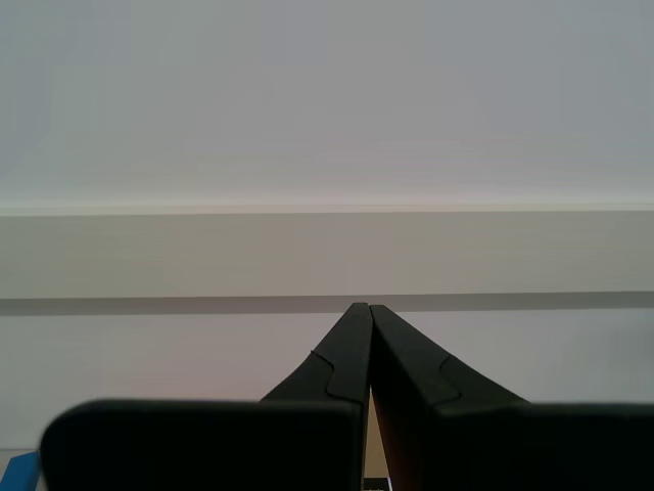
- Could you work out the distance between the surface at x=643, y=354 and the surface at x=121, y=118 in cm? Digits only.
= 65.9
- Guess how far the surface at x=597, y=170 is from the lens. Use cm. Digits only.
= 42.7
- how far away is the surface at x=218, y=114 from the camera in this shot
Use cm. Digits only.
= 41.2
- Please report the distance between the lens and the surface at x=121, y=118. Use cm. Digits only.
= 41.4
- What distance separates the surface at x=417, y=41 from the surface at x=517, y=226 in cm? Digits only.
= 21.7
